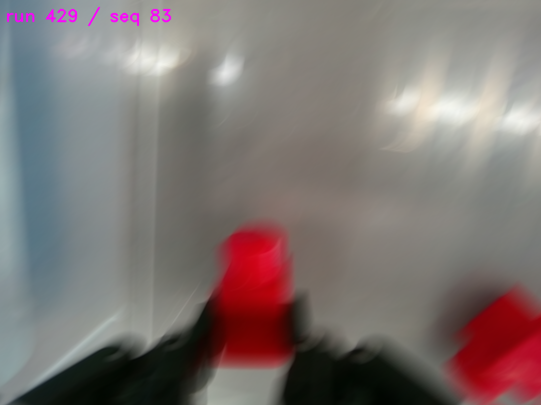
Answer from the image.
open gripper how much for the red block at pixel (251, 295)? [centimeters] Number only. 3.1
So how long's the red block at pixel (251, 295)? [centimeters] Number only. 6.1
